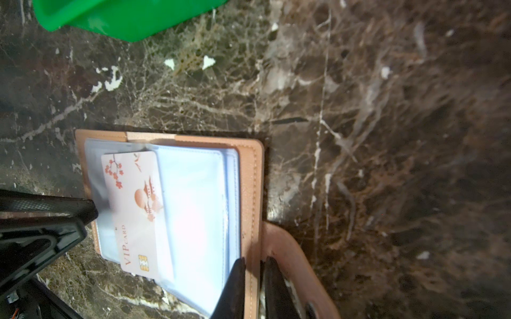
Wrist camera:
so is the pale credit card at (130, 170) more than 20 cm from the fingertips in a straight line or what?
no
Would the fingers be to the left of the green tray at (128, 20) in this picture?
no
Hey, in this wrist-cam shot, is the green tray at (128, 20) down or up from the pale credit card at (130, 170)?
up
